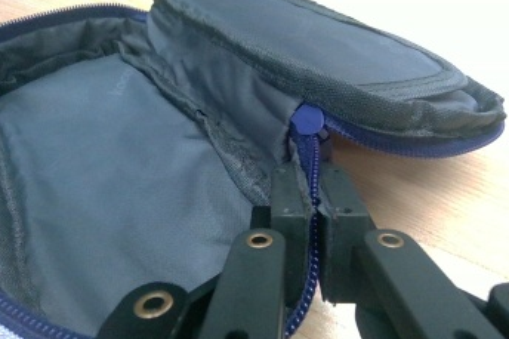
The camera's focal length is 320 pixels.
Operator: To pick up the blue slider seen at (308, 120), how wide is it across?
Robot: around 1.1 centimeters
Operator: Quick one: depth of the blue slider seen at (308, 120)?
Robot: around 10.8 centimeters
